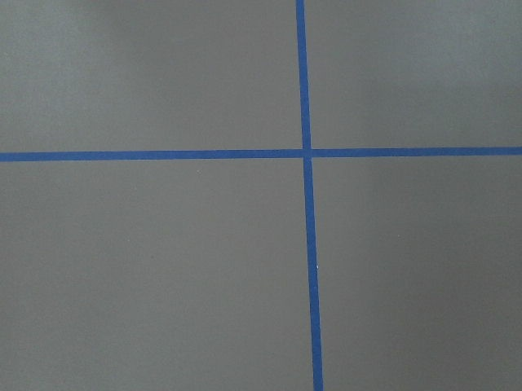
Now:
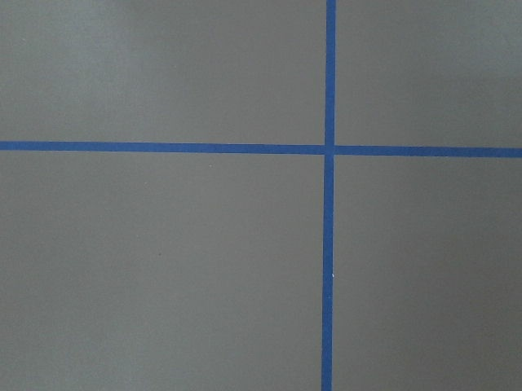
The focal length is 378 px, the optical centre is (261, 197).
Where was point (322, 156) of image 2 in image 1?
[301, 159]
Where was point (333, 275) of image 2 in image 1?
[317, 267]
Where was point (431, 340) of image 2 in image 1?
[407, 319]
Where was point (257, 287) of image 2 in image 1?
[248, 283]
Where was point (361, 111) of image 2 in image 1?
[333, 118]
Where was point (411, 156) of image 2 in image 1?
[378, 157]
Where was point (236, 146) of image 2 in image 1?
[221, 152]
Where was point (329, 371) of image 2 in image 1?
[319, 356]
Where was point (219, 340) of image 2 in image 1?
[214, 337]
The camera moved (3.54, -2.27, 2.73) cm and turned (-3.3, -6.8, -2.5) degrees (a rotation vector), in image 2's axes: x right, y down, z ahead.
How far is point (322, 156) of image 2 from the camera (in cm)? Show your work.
Same point in image 1: (301, 159)
Lens distortion: small
Corrected for the turn = (301, 159) rotated by (3.3, 6.8, 2.5) degrees = (350, 139)
Shift in x = 350 - 322 = 28 px
Pixels from centre = 350 - 261 = 89 px
Depth = (focal length * move right - pixels from centre * move ahead) / shift = (378 * 3.54 - 89 * 2.73) / 28 = (1338.12 - 242.97) / 28 = 1095.15 / 28 = 39.1 cm
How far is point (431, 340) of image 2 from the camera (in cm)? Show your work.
Same point in image 1: (407, 319)
Lens distortion: small
Corrected for the turn = (407, 319) rotated by (3.3, 6.8, 2.5) degrees = (453, 309)
Shift in y = 309 - 340 = -31 px
Pixels from centre = 309 - 197 = 112 px
Depth = (focal length * move down - pixels from centre * move ahead) / shift = (378 * (-2.27) - 112 * 2.73) / (-31) = (-858.06 - 305.76) / (-31) = -1163.82 / (-31) = 37.5 cm
